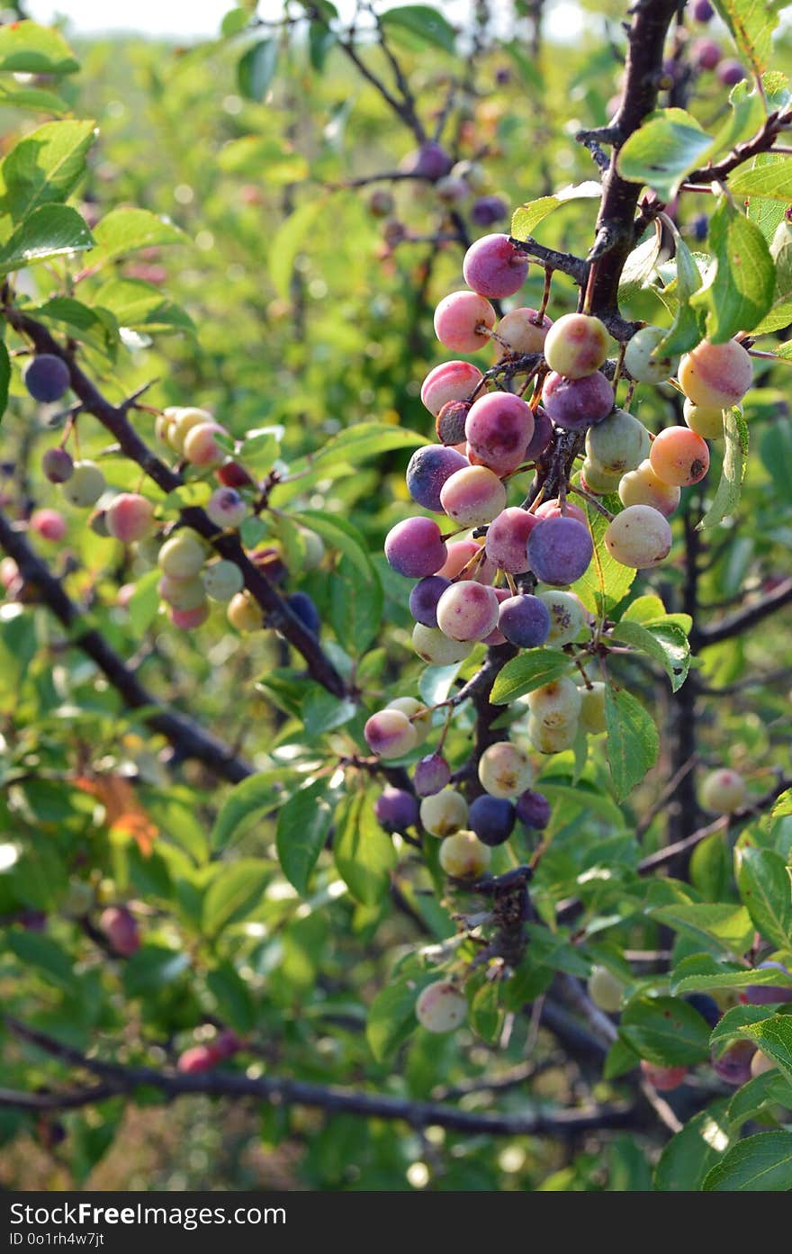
camera depth of the ripe dark plum near x=577, y=401 (cm)	51
the unripe green plum near x=715, y=374 depth from viewpoint (cm)	51
measured distance the unripe green plum near x=715, y=374 to the serrated leaf near x=730, y=469 (cm)	4
the red-blushed plum near x=499, y=430 distance to camera (cm)	52
